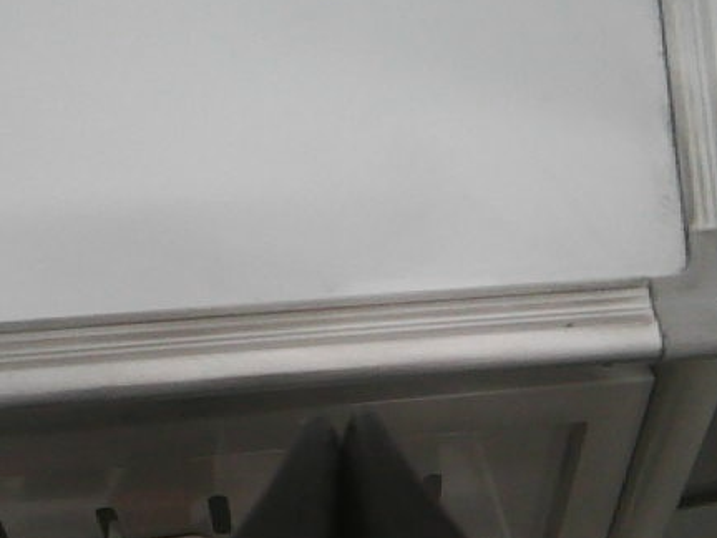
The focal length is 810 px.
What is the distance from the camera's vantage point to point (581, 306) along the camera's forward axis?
19.9cm

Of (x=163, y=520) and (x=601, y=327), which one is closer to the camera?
(x=601, y=327)

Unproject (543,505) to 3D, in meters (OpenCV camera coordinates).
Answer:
(0.069, 0.088, 0.307)

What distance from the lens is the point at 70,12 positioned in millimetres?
200

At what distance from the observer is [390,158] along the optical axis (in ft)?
0.659

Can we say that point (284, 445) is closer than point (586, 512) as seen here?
Yes

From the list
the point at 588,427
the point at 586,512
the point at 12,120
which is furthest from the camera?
the point at 586,512

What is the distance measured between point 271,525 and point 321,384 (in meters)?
0.113

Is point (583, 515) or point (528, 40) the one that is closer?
point (528, 40)

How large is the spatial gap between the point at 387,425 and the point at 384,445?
136mm

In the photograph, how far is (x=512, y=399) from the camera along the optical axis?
226mm

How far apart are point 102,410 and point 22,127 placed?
0.079 metres

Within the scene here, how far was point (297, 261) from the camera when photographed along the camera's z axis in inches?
7.79

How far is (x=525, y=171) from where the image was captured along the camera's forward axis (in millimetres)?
202

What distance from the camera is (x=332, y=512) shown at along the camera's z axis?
0.088 meters

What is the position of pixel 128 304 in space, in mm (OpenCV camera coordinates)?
(-55, 9, 195)

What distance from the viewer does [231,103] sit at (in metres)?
0.200

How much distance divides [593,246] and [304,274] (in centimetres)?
7.1

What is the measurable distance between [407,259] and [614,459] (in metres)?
0.124

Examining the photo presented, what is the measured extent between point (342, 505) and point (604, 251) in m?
0.129

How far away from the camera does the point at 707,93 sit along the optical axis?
0.673 feet

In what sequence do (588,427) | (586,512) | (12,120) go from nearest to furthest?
1. (12,120)
2. (588,427)
3. (586,512)

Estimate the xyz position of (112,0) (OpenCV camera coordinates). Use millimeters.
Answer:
(-61, -66, 200)
